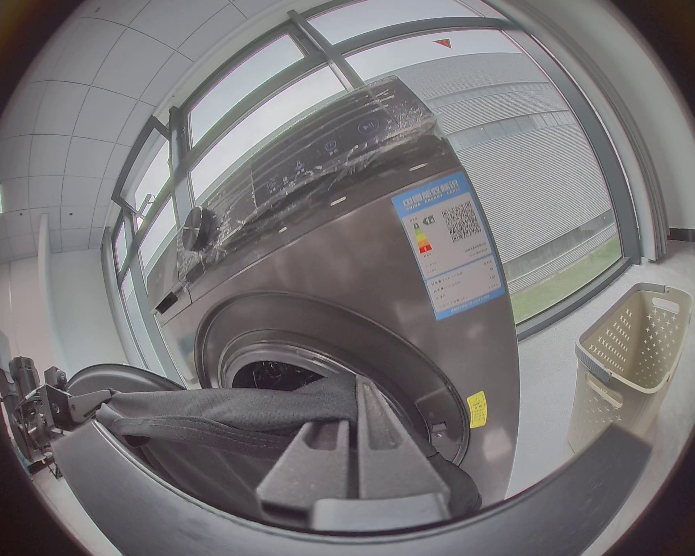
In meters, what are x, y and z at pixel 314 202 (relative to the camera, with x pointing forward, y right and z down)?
(0.160, -0.030, -0.067)

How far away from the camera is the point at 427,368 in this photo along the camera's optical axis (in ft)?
0.538

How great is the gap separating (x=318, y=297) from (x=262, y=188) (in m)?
0.126

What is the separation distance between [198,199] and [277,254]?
1652 millimetres

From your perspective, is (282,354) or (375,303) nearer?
(375,303)

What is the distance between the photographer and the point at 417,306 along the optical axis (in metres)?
0.154

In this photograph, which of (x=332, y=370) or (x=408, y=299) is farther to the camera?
(x=332, y=370)

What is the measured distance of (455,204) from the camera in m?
0.134

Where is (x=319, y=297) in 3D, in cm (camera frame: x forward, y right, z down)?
(17.8, -2.7, 1.9)

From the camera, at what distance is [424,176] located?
0.136 meters

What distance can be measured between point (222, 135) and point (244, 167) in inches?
62.07

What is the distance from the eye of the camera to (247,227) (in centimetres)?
17.8

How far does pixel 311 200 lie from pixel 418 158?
0.098 m

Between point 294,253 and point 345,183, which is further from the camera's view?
point 294,253

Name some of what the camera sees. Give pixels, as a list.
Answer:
- perforated cream laundry basket (630, 348)

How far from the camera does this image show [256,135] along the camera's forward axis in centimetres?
102.5

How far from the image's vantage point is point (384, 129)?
129 mm

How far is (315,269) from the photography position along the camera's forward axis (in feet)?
0.568
